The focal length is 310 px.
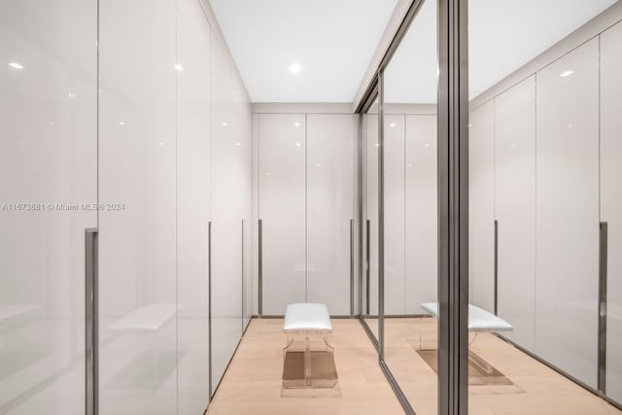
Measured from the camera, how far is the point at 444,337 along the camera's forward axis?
1.47m

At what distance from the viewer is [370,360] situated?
273cm

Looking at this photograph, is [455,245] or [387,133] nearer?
[455,245]

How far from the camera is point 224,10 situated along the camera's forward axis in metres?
2.10

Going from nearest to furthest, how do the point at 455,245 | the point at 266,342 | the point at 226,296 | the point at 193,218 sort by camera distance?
the point at 455,245
the point at 193,218
the point at 226,296
the point at 266,342

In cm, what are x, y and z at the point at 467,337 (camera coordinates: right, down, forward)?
(66, 55, 129)

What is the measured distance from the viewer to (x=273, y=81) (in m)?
3.21

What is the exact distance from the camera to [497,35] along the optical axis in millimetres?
1065

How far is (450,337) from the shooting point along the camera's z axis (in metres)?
1.42

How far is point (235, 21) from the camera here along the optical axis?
2227mm

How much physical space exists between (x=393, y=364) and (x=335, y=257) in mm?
1683

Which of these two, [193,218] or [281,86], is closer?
[193,218]

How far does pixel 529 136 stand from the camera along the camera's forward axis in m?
0.90

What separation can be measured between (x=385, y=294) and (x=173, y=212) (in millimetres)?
1818

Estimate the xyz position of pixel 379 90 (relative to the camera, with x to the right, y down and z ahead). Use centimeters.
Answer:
(60, -102, 267)

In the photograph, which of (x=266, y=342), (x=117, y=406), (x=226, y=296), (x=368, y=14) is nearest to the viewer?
(x=117, y=406)

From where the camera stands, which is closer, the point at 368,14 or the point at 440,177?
the point at 440,177

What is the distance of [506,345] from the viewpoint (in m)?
1.04

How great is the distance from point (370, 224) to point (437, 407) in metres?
2.05

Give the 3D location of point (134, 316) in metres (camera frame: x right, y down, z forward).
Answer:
(-0.64, 0.39, 1.11)

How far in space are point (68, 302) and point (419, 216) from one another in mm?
1703

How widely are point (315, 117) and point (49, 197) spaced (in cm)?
340

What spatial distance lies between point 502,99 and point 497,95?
0.16ft
